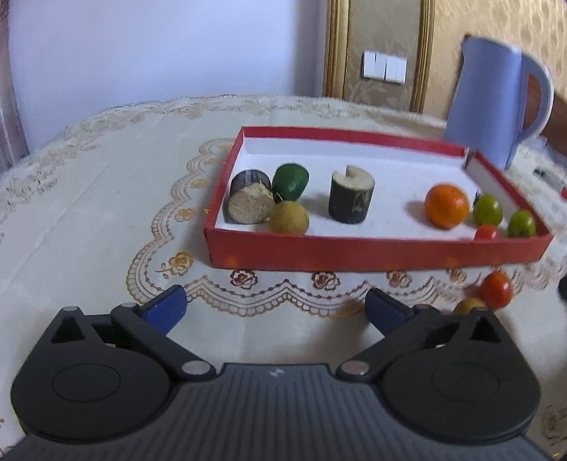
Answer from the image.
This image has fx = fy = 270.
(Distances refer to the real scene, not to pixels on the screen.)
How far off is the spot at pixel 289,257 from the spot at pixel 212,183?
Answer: Around 13.1 cm, point to point.
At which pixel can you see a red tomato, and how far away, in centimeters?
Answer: 496,290, 13.8 cm
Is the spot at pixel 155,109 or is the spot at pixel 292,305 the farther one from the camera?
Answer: That would be the spot at pixel 155,109.
